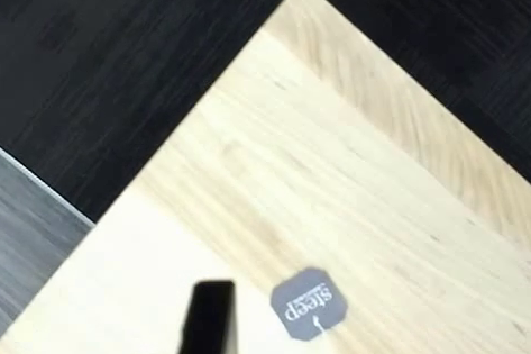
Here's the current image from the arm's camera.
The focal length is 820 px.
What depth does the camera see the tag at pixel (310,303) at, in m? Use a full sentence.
The estimated depth of the tag at pixel (310,303) from the camera is 0.354m.

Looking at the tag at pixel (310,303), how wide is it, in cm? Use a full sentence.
The physical width of the tag at pixel (310,303) comes out to 2.8cm.

